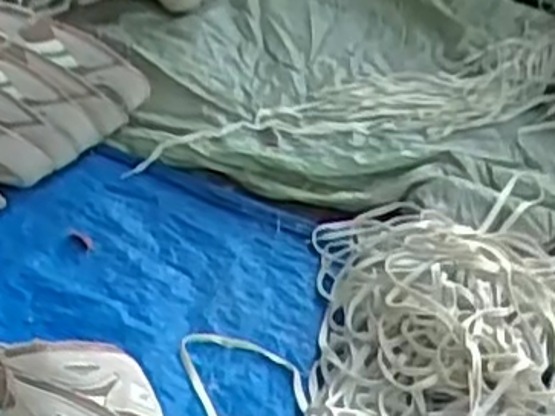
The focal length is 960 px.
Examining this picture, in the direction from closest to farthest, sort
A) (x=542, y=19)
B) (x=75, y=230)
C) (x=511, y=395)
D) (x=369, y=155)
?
(x=511, y=395) < (x=75, y=230) < (x=369, y=155) < (x=542, y=19)

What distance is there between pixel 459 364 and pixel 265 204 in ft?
1.185

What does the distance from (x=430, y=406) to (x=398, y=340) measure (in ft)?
0.230

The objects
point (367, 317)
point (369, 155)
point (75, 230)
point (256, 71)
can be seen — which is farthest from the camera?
point (256, 71)

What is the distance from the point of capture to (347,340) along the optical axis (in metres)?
0.976

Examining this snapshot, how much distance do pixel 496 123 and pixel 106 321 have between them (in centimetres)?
64.5

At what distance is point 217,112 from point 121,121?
0.138m

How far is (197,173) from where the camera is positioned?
3.885 ft

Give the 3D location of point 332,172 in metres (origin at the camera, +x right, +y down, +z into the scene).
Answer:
(0.068, -0.044, 1.203)

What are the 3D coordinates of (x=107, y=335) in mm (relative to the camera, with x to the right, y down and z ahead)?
(-178, 134, 994)

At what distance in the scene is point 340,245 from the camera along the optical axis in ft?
3.672

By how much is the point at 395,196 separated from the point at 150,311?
33.6cm

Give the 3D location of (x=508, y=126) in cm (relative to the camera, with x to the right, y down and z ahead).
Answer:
(31.8, -11.2, 136.2)

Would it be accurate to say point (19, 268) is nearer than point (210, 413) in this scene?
No

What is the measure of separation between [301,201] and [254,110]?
18.3 cm

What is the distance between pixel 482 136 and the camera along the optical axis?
1.349 metres

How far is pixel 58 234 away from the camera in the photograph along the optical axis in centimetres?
110.4

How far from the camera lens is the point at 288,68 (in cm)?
141.6

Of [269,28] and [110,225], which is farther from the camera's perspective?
[269,28]

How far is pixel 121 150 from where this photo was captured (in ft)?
4.018

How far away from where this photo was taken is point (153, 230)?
1.139 m

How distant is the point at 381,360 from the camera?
916mm

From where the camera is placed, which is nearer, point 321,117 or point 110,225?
point 110,225
